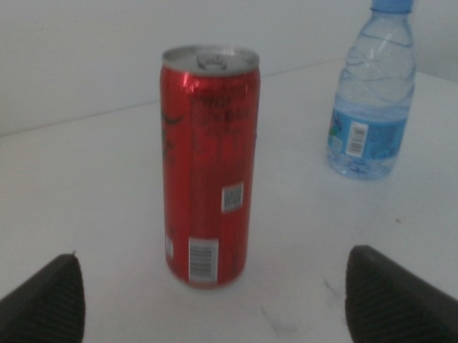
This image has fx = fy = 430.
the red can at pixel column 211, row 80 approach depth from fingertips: 12 centimeters
